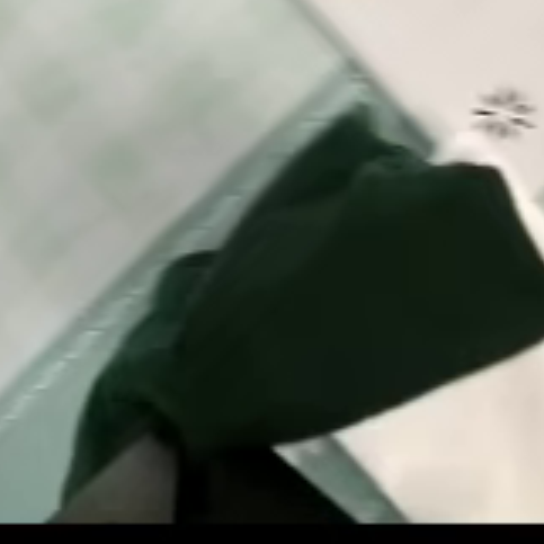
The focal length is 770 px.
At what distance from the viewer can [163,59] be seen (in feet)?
1.867

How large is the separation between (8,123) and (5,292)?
13.4 centimetres

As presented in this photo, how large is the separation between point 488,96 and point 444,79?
0.102 feet

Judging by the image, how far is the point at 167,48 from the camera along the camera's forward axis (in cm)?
56.9

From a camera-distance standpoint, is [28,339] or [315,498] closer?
[315,498]

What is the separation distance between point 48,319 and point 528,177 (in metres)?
0.361

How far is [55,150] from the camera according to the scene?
23.12 inches

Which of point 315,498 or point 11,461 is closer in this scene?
point 315,498

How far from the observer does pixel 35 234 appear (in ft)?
1.942

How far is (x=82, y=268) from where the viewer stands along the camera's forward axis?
0.586 m

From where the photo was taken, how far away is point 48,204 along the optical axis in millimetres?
590

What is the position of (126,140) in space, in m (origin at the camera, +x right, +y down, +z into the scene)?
(-0.109, -0.099, 0.575)

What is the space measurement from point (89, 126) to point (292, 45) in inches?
6.37

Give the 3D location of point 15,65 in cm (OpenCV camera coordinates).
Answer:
(-19.9, -16.1, 58.7)

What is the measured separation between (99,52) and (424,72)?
0.236 metres

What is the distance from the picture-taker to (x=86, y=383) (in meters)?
0.587

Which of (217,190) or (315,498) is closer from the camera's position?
(315,498)

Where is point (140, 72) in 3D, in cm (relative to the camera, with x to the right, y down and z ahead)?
(-9.8, -14.9, 57.2)

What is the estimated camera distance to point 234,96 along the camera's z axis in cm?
56.2

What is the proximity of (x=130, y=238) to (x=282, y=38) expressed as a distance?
18.3 cm

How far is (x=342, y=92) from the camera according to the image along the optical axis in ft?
1.817
